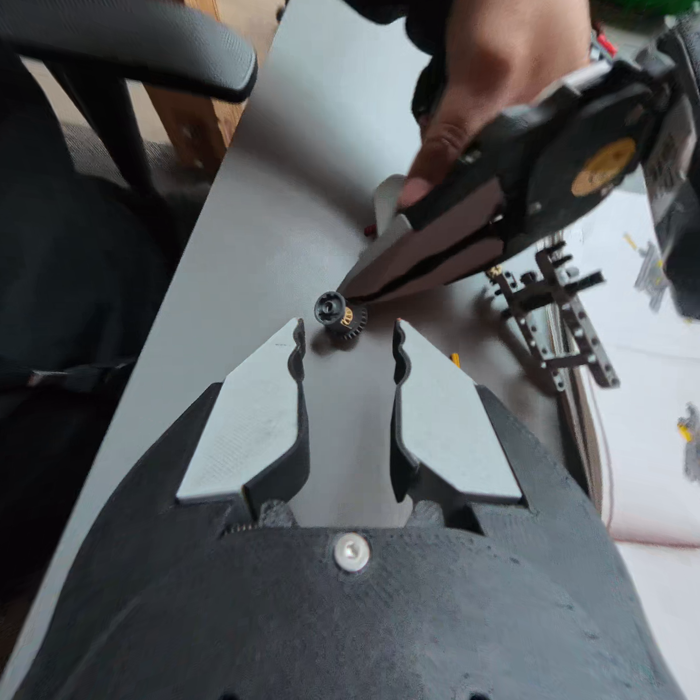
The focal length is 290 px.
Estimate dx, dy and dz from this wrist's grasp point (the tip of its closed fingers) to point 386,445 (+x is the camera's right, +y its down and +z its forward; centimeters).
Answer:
(2.2, 7.1, 2.3)

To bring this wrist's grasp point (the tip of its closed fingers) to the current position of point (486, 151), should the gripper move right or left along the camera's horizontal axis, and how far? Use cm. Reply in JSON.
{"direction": "right", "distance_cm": 5.4}

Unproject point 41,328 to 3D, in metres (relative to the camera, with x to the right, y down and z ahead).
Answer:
(-0.163, -0.011, 0.155)

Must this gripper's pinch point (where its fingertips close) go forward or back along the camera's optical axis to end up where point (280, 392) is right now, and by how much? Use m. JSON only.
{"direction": "back", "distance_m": 0.064}

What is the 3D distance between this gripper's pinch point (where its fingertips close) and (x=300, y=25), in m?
0.31

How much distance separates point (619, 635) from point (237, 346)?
181mm

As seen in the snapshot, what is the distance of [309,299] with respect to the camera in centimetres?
19.6

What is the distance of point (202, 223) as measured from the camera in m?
0.20

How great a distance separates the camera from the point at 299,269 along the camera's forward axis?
7.91 inches

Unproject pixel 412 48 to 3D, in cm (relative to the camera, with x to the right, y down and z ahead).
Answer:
(5.9, -28.4, 27.7)

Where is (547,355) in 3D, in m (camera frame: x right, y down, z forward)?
(0.130, 0.004, 0.193)

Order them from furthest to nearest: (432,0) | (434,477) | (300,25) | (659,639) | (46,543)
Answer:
(300,25) > (46,543) > (659,639) > (432,0) > (434,477)

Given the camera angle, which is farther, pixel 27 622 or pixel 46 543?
pixel 46 543

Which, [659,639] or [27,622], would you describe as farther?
[659,639]

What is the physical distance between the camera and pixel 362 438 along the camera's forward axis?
0.17 meters

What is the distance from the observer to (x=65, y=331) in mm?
166

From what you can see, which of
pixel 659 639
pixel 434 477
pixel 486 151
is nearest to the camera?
pixel 434 477

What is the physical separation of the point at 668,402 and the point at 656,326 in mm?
58

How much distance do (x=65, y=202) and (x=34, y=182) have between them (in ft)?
0.05

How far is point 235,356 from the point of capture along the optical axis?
179mm

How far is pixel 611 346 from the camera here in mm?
206

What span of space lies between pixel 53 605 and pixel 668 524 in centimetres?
32.2

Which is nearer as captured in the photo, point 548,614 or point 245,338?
point 548,614

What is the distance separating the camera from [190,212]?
322mm

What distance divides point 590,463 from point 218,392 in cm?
20.7

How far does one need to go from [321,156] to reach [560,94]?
0.546ft

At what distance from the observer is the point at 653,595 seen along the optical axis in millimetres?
167
